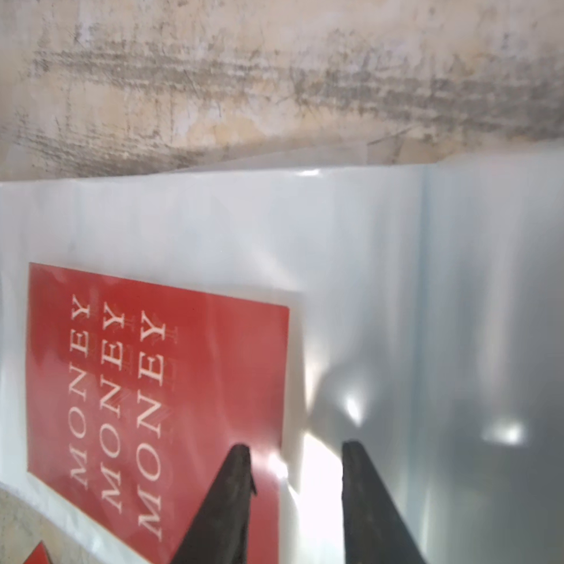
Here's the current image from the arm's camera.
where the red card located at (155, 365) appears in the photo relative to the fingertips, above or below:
Above.
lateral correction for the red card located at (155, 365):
Left.
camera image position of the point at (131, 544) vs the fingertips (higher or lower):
Lower.
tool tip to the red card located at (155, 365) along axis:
4.5cm.
